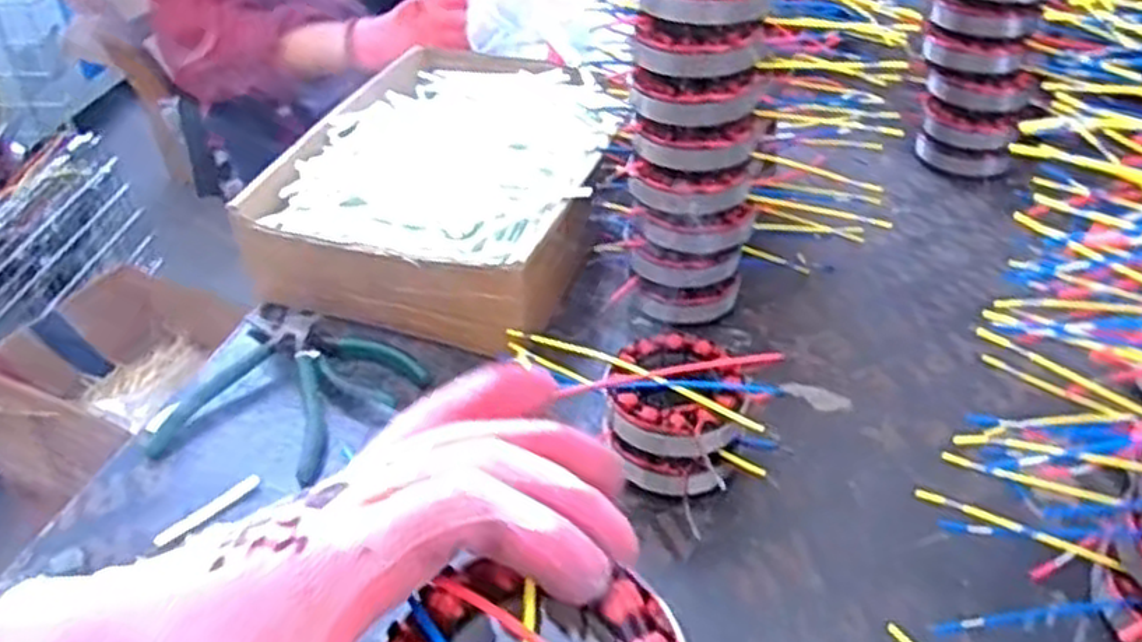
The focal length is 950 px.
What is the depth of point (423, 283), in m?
0.765
